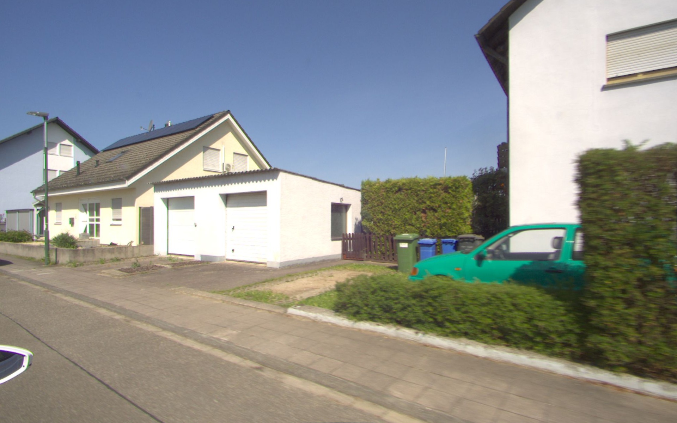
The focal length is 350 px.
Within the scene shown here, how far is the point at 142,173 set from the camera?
16102mm

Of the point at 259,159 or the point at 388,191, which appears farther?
the point at 259,159

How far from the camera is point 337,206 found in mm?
13202

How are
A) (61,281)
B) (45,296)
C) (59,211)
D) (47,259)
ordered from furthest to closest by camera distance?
(59,211) → (47,259) → (61,281) → (45,296)

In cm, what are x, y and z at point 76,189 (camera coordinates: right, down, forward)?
(-1433, -147, 1888)

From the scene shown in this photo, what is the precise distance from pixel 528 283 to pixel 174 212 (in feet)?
43.7

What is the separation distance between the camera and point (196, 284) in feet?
26.6

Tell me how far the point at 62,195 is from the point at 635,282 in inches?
1063

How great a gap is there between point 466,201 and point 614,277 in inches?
305

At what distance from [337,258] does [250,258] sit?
10.5 feet

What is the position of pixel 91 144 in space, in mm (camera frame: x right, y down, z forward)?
(-26681, -7636, 37289)

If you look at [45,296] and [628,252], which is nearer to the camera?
[628,252]

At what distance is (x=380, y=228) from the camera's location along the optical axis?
39.6 feet

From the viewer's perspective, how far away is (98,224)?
1886 cm

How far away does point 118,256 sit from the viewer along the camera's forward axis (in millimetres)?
13236

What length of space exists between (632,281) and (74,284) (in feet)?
34.5

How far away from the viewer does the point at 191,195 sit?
42.6 ft

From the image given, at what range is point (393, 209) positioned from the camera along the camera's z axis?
38.5 feet

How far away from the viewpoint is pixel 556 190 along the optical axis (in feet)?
28.5

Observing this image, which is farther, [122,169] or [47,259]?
[122,169]

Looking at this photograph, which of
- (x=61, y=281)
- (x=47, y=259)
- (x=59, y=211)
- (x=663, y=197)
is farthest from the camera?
(x=59, y=211)

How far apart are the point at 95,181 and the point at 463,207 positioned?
17555 millimetres

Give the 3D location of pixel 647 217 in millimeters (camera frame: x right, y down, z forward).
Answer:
(2618, -4, 2935)
